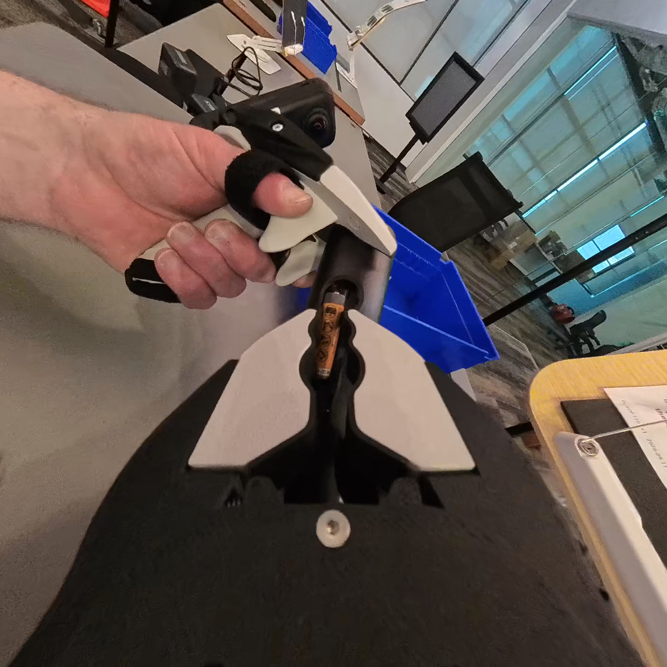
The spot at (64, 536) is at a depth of 15.1 cm.
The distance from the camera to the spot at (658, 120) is 392.2 cm.
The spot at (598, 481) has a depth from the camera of 17.6 cm.
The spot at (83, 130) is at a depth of 13.9 cm.
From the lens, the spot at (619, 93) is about 399.3 cm away.
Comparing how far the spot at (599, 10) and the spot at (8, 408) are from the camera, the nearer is the spot at (8, 408).
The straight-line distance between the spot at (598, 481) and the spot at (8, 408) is 35.8 cm.
